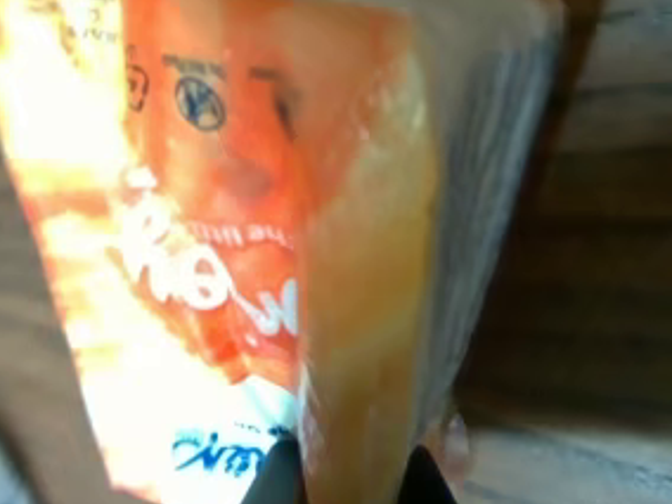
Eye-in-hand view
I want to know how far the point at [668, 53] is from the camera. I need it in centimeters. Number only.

6.9

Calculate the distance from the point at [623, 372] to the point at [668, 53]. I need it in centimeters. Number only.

3.7

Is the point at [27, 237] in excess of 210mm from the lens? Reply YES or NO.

NO.

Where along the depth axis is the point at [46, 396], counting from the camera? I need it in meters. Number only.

0.154

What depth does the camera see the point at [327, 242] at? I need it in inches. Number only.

2.8

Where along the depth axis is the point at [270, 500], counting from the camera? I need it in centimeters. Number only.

7.9

